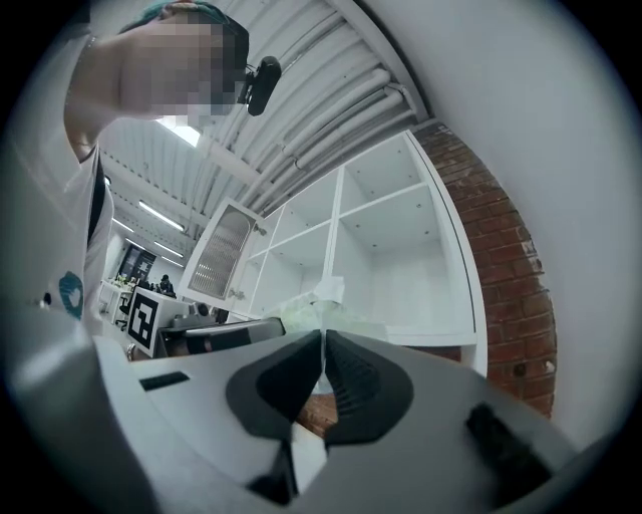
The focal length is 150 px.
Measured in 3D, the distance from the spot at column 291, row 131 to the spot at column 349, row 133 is seventy-three centimetres.
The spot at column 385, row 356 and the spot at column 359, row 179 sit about seventy centimetres from each other.
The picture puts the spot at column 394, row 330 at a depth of twenty-two centimetres.
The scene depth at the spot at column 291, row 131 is one hundred twenty-eight centimetres.
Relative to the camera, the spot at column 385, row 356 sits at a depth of seven centimetres.
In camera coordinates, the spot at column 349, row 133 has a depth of ninety-four centimetres.
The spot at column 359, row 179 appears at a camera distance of sixty-three centimetres.
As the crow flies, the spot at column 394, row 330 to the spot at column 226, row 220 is one hundred two centimetres.
